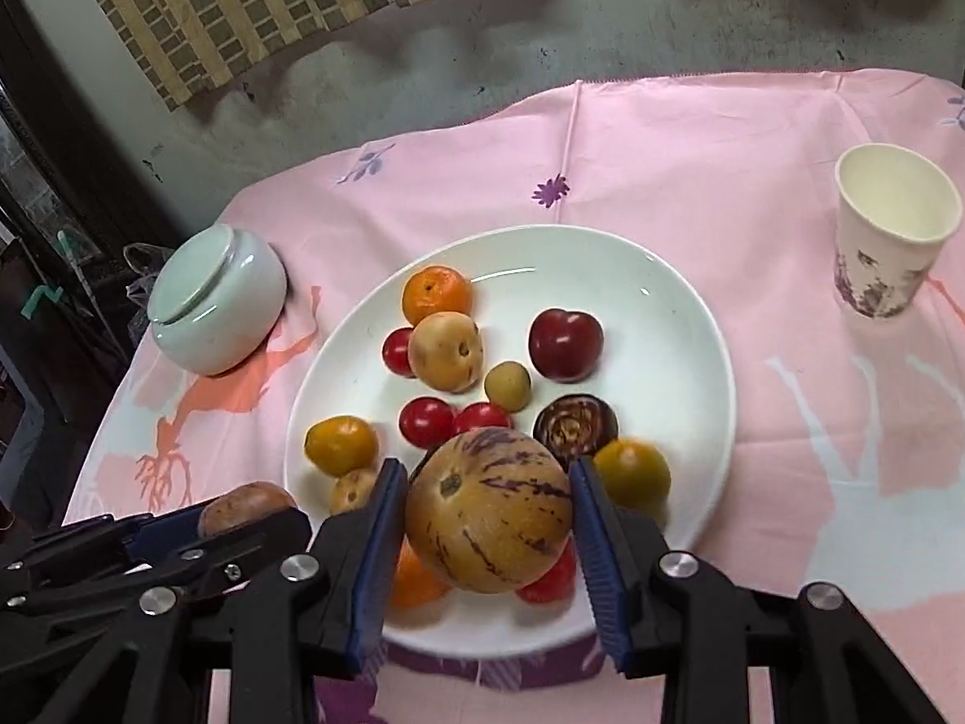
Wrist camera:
If this photo were rotated 180 degrees, would the paper cup end up to the right or left of the striped yellow-purple melon?
left
Which is horizontally closer to the left edge of the image, the striped yellow-purple melon or the paper cup?
the striped yellow-purple melon
Suppose the paper cup and the striped yellow-purple melon traded spots. Would the paper cup then be nearer the camera than the striped yellow-purple melon?
yes
